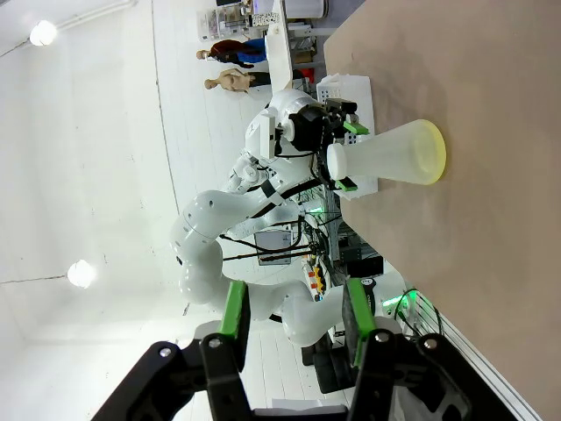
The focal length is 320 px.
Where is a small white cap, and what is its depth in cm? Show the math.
Location: (336, 151)
Edges: (335, 143), (338, 179)
Size in the image = sqrt((338 - 335)^2 + (179 - 143)^2) = 36 px
True size: about 5.3 cm
Depth = focal length * true size / size in the image = 320 * 5.3 / 36 = 47.1 cm
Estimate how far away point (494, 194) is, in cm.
33.4
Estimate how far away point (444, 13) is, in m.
0.336
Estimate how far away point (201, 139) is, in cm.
424.4
